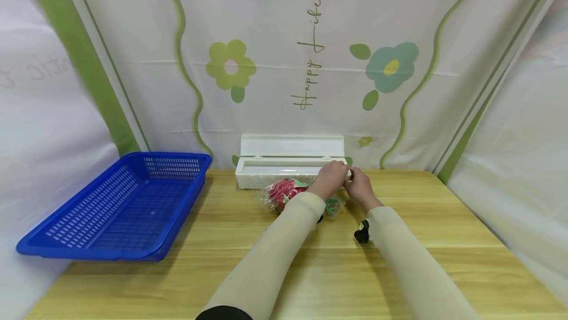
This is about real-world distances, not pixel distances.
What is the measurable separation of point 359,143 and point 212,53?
527 mm

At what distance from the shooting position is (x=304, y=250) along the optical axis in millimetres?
488

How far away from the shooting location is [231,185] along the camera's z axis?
26.41 inches

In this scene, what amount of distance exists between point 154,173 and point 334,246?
1.947 feet

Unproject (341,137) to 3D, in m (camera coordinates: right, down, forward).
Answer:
(0.188, -0.084, 0.678)

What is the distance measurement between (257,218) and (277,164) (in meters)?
0.205

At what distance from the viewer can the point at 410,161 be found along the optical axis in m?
0.732

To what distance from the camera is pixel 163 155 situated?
2.074 feet

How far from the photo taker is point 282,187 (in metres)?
0.517

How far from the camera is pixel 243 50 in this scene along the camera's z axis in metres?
0.510

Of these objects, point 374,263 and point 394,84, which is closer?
point 374,263

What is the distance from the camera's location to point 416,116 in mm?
618

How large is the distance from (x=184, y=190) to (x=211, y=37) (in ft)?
1.552

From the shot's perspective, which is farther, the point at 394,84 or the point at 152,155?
the point at 152,155

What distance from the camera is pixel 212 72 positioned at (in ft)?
1.764

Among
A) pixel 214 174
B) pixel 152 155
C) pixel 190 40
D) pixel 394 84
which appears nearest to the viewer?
pixel 190 40

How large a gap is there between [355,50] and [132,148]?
2.336 ft

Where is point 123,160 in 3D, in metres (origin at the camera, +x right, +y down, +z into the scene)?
(-0.465, 0.002, 0.595)

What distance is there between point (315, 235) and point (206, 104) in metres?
0.500

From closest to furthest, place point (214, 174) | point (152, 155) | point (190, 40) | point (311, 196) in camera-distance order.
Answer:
point (311, 196) < point (190, 40) < point (152, 155) < point (214, 174)

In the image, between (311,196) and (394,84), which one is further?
(394,84)

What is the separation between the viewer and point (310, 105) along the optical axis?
61.0 centimetres

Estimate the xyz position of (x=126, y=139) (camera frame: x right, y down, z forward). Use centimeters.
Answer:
(-47.0, -6.9, 61.3)
